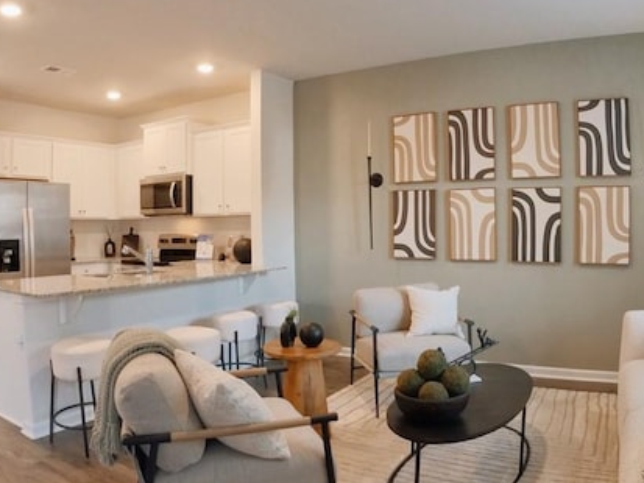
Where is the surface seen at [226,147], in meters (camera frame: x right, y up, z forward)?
(-1.01, 1.02, 5.59)

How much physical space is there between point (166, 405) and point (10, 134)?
536 centimetres

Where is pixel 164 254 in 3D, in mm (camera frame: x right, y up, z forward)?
(-1956, -161, 6579)

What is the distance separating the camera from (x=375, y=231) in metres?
4.99

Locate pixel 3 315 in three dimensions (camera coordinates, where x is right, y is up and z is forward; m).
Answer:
(-2.16, -0.50, 3.65)

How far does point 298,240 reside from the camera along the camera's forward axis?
5.39 metres

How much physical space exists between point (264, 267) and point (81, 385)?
6.58 feet

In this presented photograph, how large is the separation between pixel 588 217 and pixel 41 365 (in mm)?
4145

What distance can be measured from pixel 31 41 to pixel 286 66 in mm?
2051

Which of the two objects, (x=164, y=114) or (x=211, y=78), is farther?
(x=164, y=114)

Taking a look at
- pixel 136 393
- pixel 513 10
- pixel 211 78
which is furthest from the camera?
pixel 211 78

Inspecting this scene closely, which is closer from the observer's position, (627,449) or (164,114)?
(627,449)

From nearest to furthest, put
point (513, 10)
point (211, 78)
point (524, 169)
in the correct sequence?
1. point (513, 10)
2. point (524, 169)
3. point (211, 78)

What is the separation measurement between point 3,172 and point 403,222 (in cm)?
448

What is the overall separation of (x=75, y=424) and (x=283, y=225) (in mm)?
2514

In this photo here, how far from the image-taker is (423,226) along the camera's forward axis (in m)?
4.72

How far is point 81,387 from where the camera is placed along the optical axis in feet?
10.8

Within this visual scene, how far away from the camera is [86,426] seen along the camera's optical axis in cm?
349

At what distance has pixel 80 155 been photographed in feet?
21.6

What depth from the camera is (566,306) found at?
417cm

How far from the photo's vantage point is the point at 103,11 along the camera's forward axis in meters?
3.59

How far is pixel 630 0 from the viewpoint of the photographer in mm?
3359

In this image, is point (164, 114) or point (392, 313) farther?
point (164, 114)
